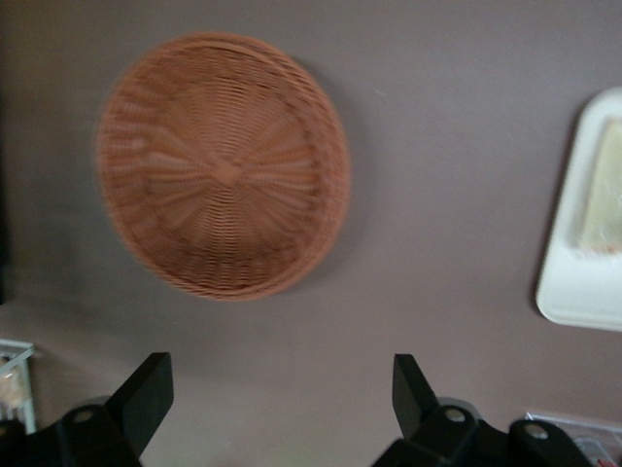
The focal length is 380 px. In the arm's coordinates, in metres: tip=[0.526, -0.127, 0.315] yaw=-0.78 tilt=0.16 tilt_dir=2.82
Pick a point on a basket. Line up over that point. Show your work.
Basket: pixel (224, 164)
Spot straight below the gripper: (334, 230)
Error right in the image ≈ -0.135 m
Error up in the image ≈ 0.071 m
Image right, in the arm's axes = (cos(yaw), sin(yaw)) = (cos(-0.78), sin(-0.78)) = (0.711, -0.703)
Image up, in the arm's axes = (-sin(yaw), cos(yaw)) = (0.703, 0.711)
Move = error right × image right + error up × image up = -0.135 × (0.711, -0.703) + 0.071 × (0.703, 0.711) = (-0.046, 0.145) m
Target = tip + move = (0.526, -0.127) + (-0.046, 0.145) = (0.480, 0.018) m
Length of the move = √((-0.046)² + 0.145²) = 0.152 m
Lined up before the move (within 0.02 m)? 0.152 ≥ 0.02, so no
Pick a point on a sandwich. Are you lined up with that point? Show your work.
Sandwich: pixel (604, 190)
Spot straight below the gripper: (334, 230)
Error right in the image ≈ 0.297 m
Error up in the image ≈ 0.039 m
Image right, in the arm's axes = (cos(yaw), sin(yaw)) = (cos(-0.78), sin(-0.78)) = (0.711, -0.703)
Image up, in the arm's axes = (-sin(yaw), cos(yaw)) = (0.703, 0.711)
Move = error right × image right + error up × image up = 0.297 × (0.711, -0.703) + 0.039 × (0.703, 0.711) = (0.239, -0.181) m
Target = tip + move = (0.526, -0.127) + (0.239, -0.181) = (0.765, -0.308) m
Length of the move = √(0.239² + (-0.181)²) = 0.300 m
Lined up (within 0.02 m)? 0.300 ≥ 0.02, so no
